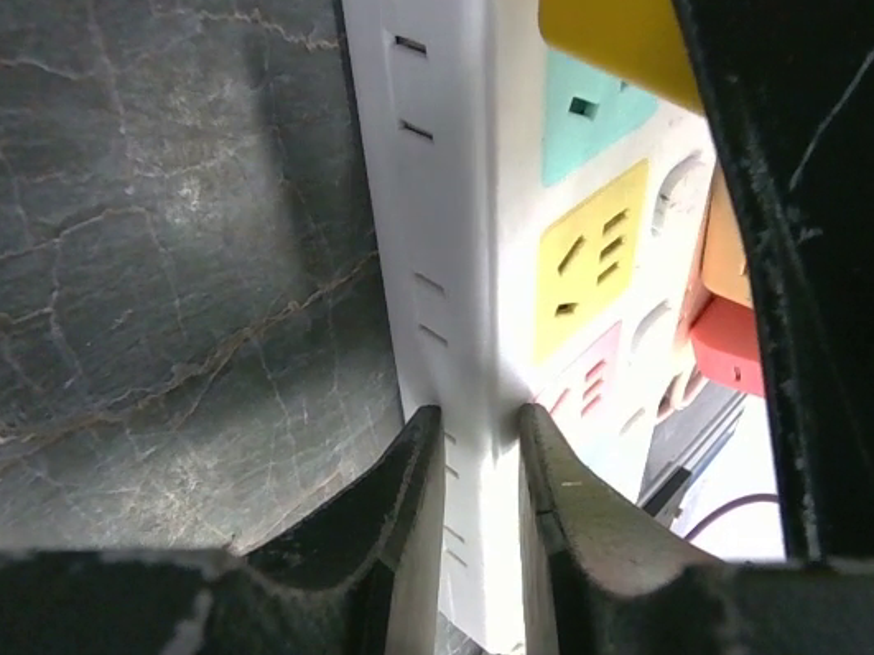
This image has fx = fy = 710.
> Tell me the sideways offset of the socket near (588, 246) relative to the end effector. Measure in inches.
0.8 inches right or so.
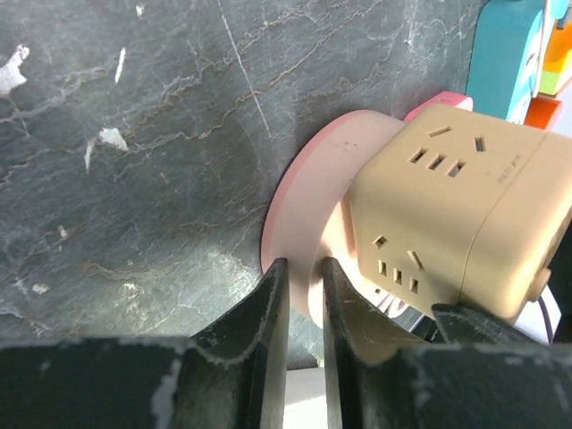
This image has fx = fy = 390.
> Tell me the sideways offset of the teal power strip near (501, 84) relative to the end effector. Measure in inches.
4.9 inches right or so.
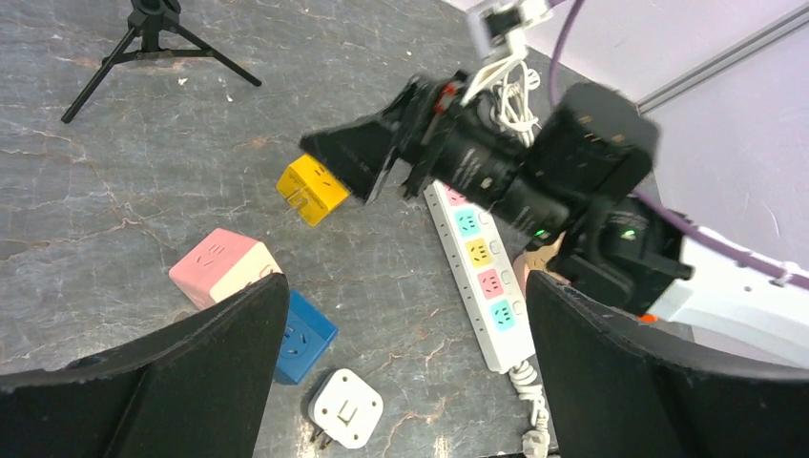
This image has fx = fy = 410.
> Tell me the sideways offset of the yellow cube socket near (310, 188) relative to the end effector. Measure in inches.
3.7 inches left or so.
